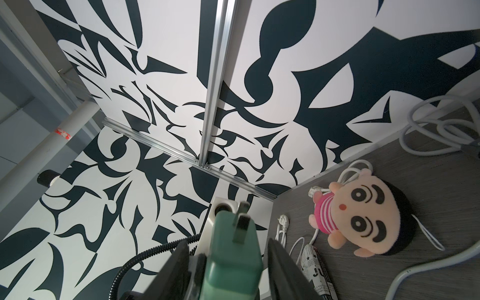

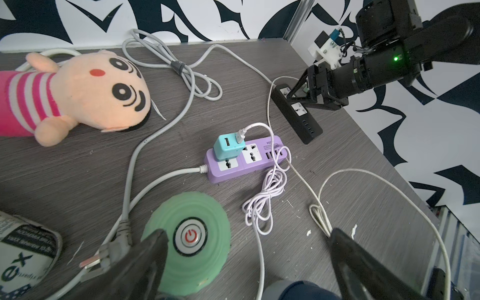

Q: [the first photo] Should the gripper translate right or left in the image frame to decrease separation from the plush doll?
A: right
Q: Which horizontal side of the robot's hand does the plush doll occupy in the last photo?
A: left
